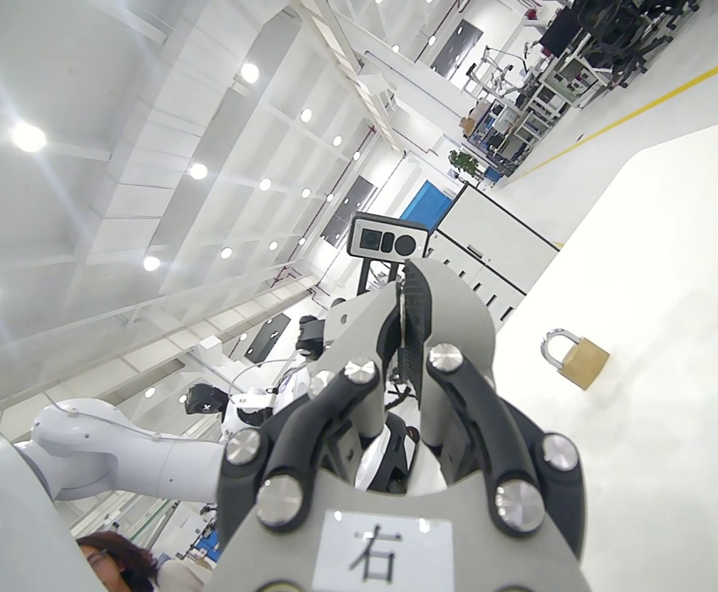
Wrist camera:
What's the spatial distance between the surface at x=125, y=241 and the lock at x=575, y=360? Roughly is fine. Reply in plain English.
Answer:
approx 4.6 metres
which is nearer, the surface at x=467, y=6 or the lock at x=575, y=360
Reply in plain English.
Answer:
The lock at x=575, y=360 is closer to the camera.
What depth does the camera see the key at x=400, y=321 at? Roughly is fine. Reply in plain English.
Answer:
Roughly 0.1 metres from the viewpoint.
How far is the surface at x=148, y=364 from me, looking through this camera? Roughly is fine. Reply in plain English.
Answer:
Approximately 5.0 metres.
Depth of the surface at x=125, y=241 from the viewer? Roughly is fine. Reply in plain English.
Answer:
Somewhere near 3.8 metres.
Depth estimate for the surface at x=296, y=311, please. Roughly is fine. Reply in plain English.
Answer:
Roughly 6.5 metres.
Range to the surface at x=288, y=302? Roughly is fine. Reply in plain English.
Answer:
Estimated at 6.6 metres.
